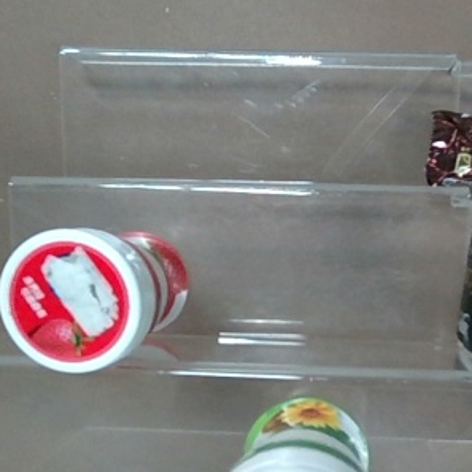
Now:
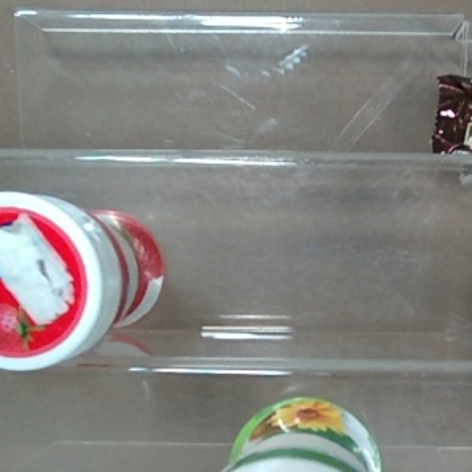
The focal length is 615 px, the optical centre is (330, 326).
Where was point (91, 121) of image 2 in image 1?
[124, 144]
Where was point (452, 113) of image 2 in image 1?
[444, 144]
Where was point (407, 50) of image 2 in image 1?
[407, 83]
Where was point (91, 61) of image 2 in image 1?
[124, 90]
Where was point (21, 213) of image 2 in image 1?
[77, 246]
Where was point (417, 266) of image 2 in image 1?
[412, 277]
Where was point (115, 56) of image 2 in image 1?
[146, 86]
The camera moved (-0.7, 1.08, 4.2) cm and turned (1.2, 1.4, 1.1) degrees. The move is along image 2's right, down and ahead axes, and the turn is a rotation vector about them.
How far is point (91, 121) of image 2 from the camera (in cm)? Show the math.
Same point in image 1: (124, 144)
Lens distortion: small
Without the rotation = (124, 144) rotated by (-1.2, -1.4, -1.1) degrees = (105, 161)
Disparity in y = 161 - 121 = 40 px
Pixels from centre = 161 - 326 = -165 px
Depth = (focal length * move down - pixels from centre * move ahead) / disparity = (615 * 1.08 - (-165) * 4.2) / 40 = (664.2 - (-693)) / 40 = 1357.2 / 40 = 33.9 cm
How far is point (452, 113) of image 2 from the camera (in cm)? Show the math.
Same point in image 1: (444, 144)
Lens distortion: small
Without the rotation = (444, 144) rotated by (-1.2, -1.4, -1.1) degrees = (425, 157)
Disparity in y = 157 - 113 = 44 px
Pixels from centre = 157 - 326 = -169 px
Depth = (focal length * move down - pixels from centre * move ahead) / disparity = (615 * 1.08 - (-169) * 4.2) / 44 = (664.2 - (-709.8)) / 44 = 1374 / 44 = 31.2 cm
